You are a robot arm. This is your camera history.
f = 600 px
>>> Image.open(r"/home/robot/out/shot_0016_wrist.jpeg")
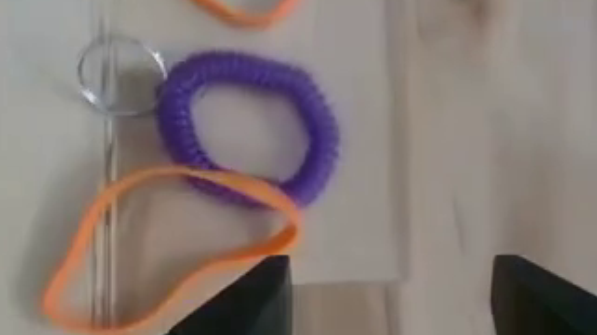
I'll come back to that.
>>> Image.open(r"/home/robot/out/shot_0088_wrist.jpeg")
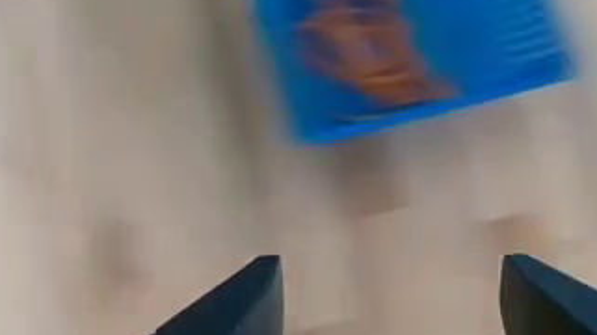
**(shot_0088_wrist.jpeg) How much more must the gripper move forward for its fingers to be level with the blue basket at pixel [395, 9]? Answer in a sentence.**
Measured along the approach axis, the fingertips are short of the blue basket at pixel [395, 9] by 27.3 centimetres.

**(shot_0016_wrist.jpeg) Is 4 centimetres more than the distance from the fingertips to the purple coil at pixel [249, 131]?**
no

